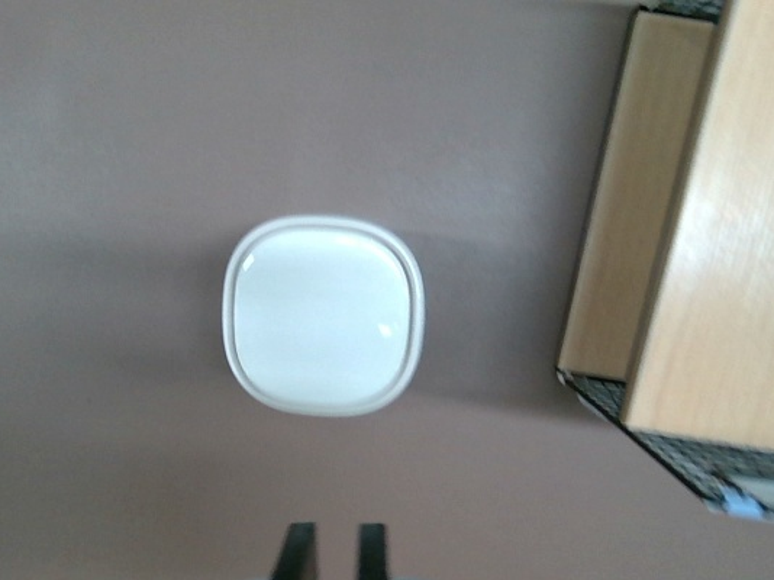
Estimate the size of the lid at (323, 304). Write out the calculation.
Real size: about 13.1 cm
Edges: (323, 216), (323, 415)
Size in pixels = 415 - 216 = 199 px
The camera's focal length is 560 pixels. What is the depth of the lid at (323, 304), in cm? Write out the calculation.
Distance from the camera = focal length * real size / size in pixels = 560 * 13.1 / 199 = 36.9 cm
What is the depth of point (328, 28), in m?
0.45
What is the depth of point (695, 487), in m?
0.27
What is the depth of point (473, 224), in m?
0.48
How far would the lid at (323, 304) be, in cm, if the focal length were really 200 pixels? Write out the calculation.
Distance from the camera = focal length * real size / size in pixels = 200 * 13.1 / 199 = 13.2 cm
